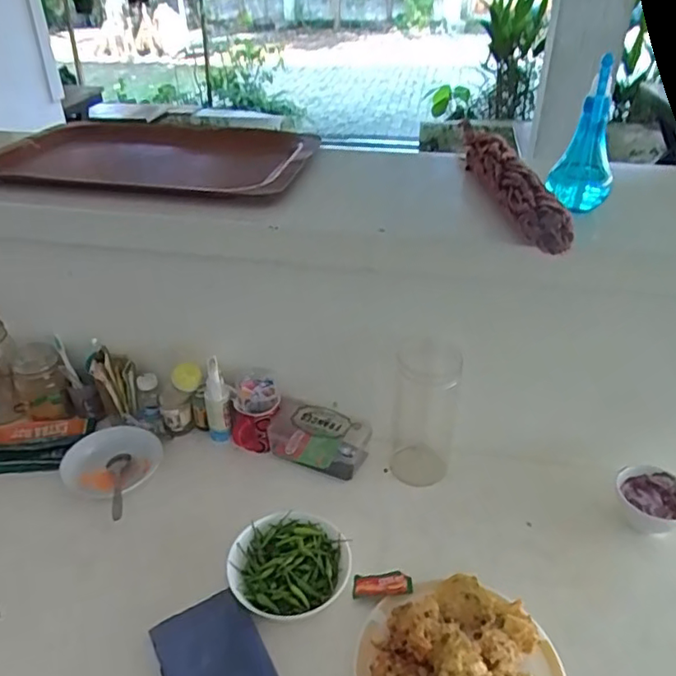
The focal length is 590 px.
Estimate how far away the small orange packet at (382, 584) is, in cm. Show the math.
Opposite edges: (352, 587), (412, 581)
True span ≈ 7.4 cm
Span in pixels = √((412 - 352)² + (587 - 581)²) = 60 px
Distance = focal length × true span / span in pixels = 590 × 7.4 / 60 = 72.8 cm
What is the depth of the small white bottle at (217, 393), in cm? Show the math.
Opposite edges: (214, 356), (219, 442)
True span ≈ 13.4 cm
Span in pixels = √((219 - 214)² + (442 - 356)²) = 86 px
Distance = focal length × true span / span in pixels = 590 × 13.4 / 86 = 91.9 cm
